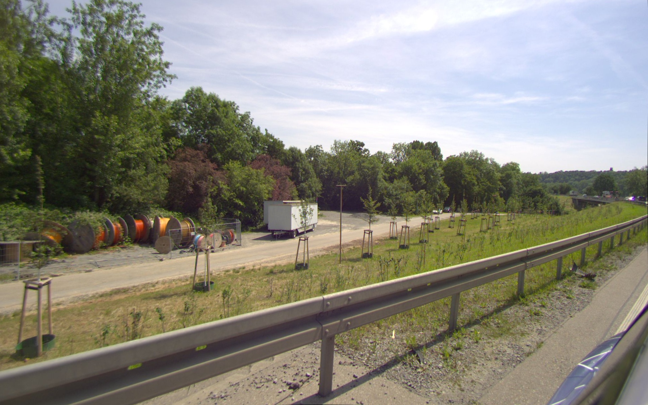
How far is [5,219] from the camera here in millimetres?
21840

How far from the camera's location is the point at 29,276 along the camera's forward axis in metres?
16.7

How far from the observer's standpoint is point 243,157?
151 ft

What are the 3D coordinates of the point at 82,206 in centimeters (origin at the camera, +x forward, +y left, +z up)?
(2664, 1885, -57)

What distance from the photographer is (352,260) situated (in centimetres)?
2136

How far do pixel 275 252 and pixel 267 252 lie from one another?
61cm

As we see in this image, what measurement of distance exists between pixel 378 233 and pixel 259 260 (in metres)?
20.7

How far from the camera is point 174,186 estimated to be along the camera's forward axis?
34.5 meters

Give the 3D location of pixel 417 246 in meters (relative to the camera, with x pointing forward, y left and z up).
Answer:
(27.25, -7.95, -3.78)

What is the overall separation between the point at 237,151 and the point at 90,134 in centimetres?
2024

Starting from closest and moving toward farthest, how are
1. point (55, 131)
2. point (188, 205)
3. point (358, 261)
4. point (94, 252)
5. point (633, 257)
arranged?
1. point (633, 257)
2. point (358, 261)
3. point (94, 252)
4. point (55, 131)
5. point (188, 205)

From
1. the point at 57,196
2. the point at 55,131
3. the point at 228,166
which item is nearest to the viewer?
the point at 57,196

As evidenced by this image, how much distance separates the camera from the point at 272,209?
3299 centimetres

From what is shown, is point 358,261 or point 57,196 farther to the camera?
point 57,196

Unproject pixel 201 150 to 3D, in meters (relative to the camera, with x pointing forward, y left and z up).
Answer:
(44.38, 15.69, 6.21)

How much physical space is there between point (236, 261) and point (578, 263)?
1839 cm

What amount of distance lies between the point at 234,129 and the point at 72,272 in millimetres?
30321

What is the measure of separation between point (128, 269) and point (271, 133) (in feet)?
132

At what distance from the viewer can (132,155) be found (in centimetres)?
2777

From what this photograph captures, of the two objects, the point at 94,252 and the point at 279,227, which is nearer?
the point at 94,252

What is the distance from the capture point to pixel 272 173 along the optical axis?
4539 cm

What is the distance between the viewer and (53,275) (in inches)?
676
